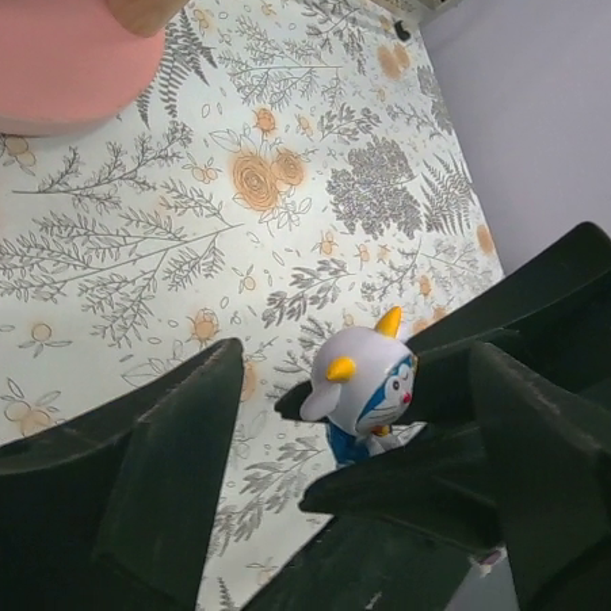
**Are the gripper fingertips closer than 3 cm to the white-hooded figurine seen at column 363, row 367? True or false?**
True.

